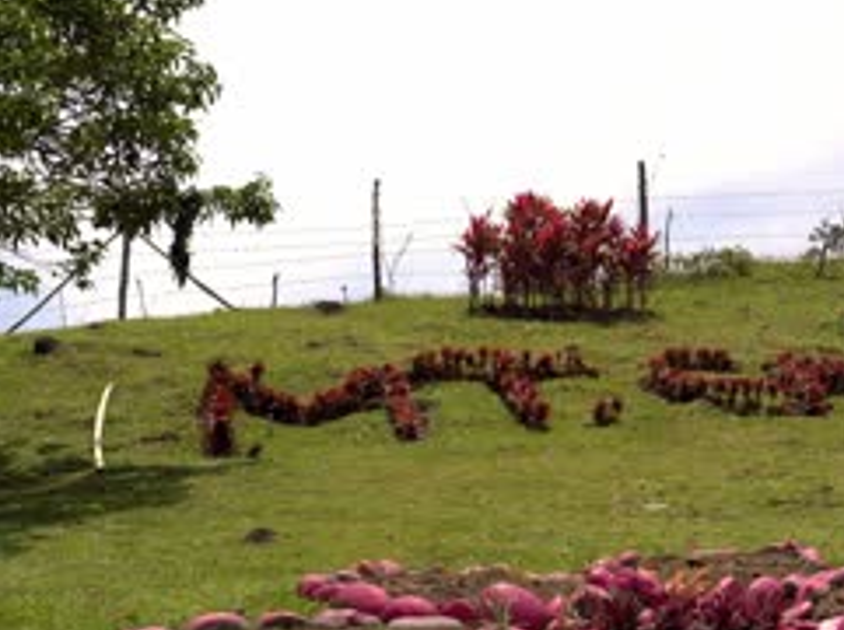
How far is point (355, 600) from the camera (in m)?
7.260
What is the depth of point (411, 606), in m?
7.133
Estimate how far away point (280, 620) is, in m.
6.945
